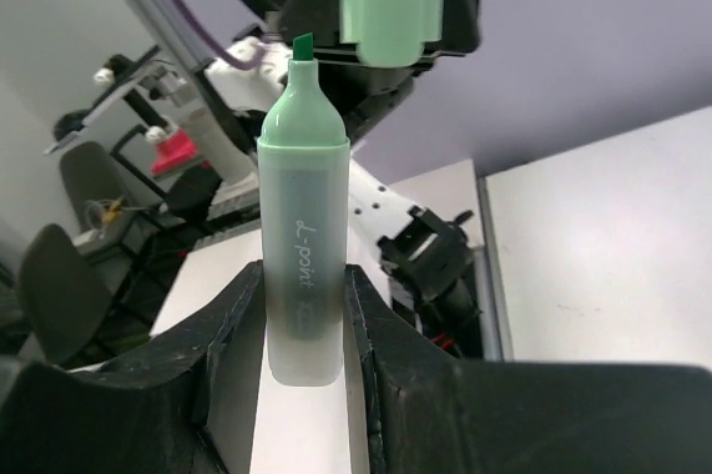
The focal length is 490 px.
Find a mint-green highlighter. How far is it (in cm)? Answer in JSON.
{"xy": [303, 144], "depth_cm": 12.5}
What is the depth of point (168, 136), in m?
1.40
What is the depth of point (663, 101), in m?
0.66
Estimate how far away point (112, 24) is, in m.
2.06
